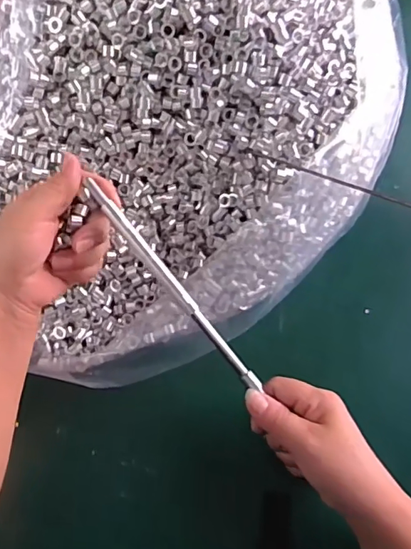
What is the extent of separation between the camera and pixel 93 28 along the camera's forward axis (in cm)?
43.9

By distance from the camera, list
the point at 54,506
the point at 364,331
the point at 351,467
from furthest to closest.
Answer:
the point at 364,331, the point at 54,506, the point at 351,467

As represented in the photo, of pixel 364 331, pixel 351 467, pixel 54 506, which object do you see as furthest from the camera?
pixel 364 331

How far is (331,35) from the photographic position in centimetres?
46.1

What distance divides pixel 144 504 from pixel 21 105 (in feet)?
1.19

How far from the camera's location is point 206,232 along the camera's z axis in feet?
1.52

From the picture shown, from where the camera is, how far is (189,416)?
1.438 feet

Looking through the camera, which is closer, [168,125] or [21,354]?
[21,354]

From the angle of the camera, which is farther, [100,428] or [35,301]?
[100,428]

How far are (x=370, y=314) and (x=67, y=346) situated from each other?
0.29 metres

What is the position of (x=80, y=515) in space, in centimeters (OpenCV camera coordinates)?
(-10.9, 21.0, 42.8)

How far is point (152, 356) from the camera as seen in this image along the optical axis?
1.436ft

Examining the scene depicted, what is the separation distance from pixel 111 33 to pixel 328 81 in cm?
19.4

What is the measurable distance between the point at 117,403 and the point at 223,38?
1.089 ft

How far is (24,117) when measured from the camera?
1.447 feet

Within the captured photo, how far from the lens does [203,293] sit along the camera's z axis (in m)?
0.45

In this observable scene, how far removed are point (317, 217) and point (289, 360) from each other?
0.14 m

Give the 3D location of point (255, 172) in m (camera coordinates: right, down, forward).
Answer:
(0.043, -0.090, 0.448)

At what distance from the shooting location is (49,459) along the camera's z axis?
17.31 inches

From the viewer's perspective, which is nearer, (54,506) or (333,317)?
(54,506)

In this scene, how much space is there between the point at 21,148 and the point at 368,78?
0.31m

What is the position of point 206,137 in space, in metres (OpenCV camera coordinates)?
(0.001, -0.121, 0.452)

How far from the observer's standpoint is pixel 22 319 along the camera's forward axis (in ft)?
1.24
